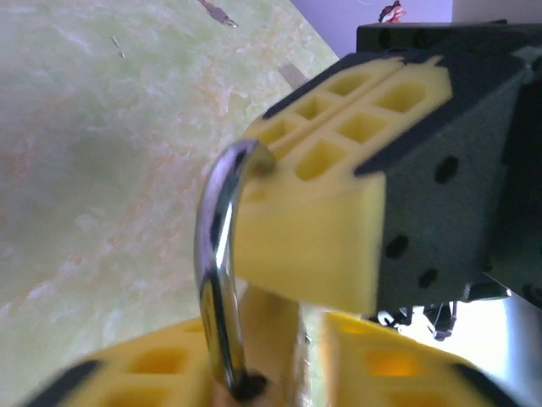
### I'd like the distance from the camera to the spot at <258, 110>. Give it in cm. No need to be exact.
The depth is 43 centimeters.

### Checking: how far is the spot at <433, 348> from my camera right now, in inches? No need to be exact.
The spot at <433, 348> sits about 3 inches away.

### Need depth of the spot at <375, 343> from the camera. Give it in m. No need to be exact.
The depth is 0.07 meters.

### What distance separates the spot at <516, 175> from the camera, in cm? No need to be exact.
Its depth is about 7 centimeters.

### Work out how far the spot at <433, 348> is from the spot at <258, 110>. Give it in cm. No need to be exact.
My estimate is 39 centimeters.

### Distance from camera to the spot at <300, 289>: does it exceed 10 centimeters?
no

